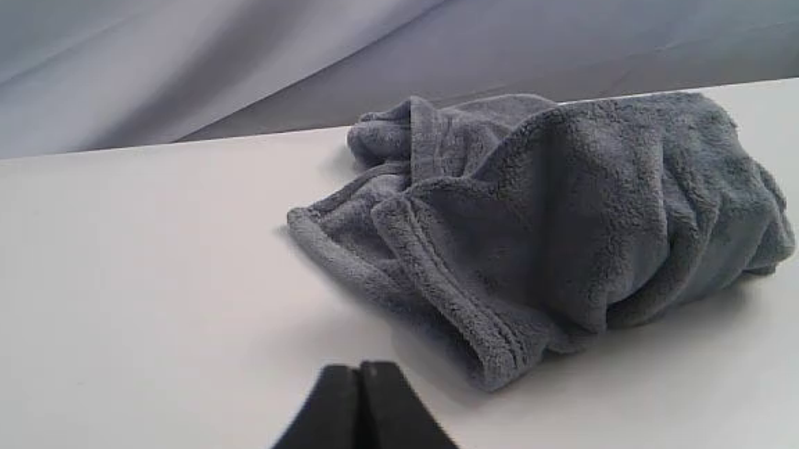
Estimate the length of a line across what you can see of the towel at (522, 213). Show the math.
True span: about 24.4 cm
Endpoints: (345, 289), (734, 123)
Span in the image = sqrt((734 - 345)^2 + (289 - 123)^2) = 423 px
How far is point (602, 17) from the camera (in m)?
1.062
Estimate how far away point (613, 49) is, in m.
1.089
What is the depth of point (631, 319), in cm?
37.3
